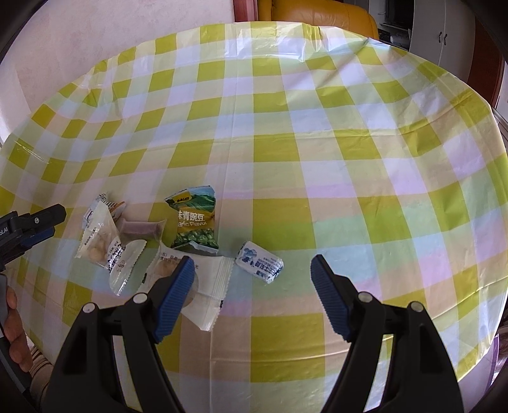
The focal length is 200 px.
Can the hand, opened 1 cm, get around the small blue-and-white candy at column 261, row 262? No.
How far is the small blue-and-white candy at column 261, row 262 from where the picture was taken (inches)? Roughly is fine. Estimated at 6 in.
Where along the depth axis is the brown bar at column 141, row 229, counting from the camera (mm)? It's about 171 mm away.
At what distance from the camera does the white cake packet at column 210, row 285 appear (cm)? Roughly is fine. 14 cm from the camera.
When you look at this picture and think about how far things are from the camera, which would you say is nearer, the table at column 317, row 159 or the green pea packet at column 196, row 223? That would be the green pea packet.
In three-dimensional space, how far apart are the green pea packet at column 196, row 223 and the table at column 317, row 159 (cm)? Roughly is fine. 16 cm
